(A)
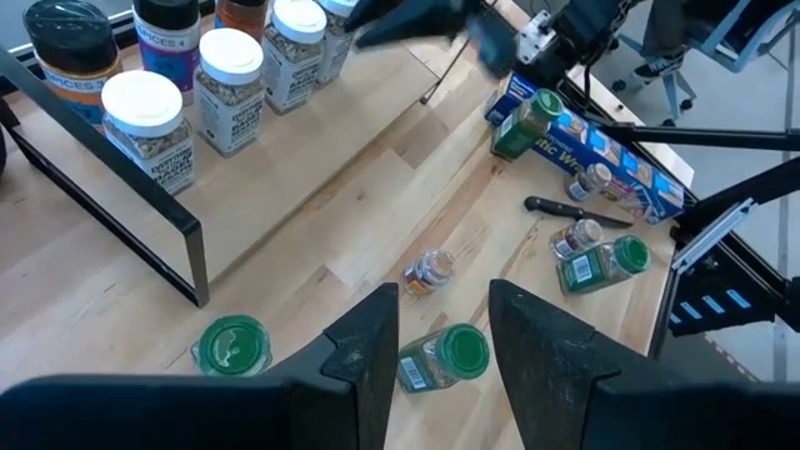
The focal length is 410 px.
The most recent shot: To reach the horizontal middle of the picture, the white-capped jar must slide right.
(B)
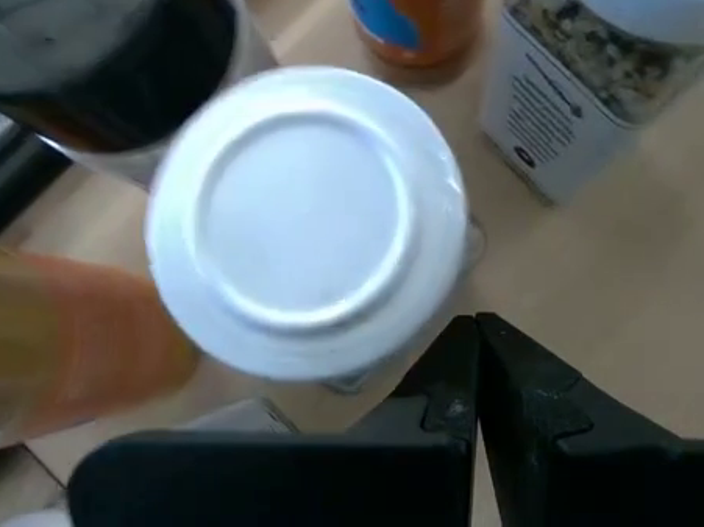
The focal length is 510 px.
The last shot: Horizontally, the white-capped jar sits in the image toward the right.
